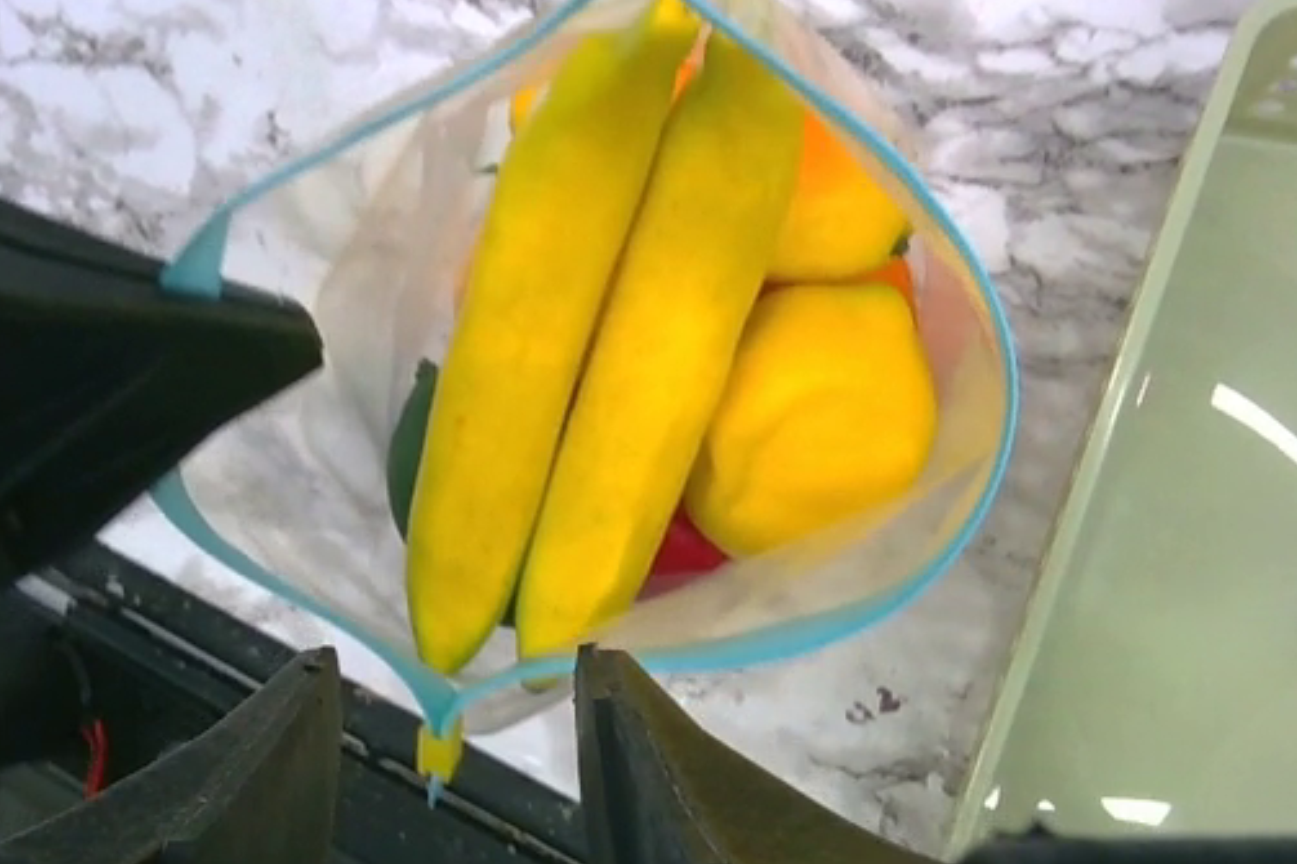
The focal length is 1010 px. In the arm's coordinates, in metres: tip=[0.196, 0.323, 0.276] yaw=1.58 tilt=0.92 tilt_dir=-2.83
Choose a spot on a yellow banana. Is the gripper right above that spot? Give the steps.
Yellow banana: pixel (728, 161)
Going straight down, the gripper lands at: (651, 613)
Error right in the picture ≈ 0.024 m
Error up in the picture ≈ 0.108 m
Picture right, in the arm's axes = (cos(yaw), sin(yaw)) = (cos(1.58), sin(1.58)) = (-0.009, 1.000)
Picture up, in the arm's axes = (-sin(yaw), cos(yaw)) = (-1.000, -0.009)
Move = error right × picture right + error up × picture up = 0.024 × (-0.009, 1.000) + 0.108 × (-1.000, -0.009) = (-0.108, 0.023) m
New position = tip + move = (0.196, 0.323) + (-0.108, 0.023) = (0.088, 0.346) m
Distance to move = √((-0.108)² + 0.023²) = 0.110 m
Lined up (within 0.02 m)? 0.110 ≥ 0.02, so no
